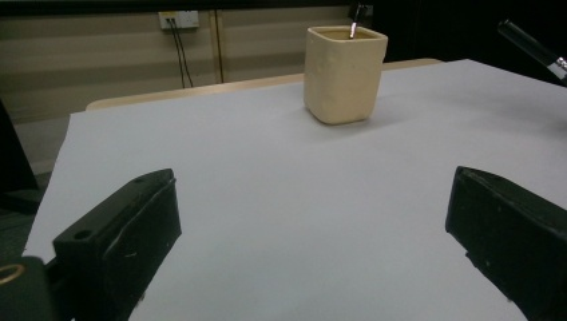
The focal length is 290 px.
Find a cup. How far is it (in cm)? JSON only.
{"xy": [343, 59], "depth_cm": 33.0}
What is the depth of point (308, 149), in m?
0.339
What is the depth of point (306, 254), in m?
0.217
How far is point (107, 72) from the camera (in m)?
1.314
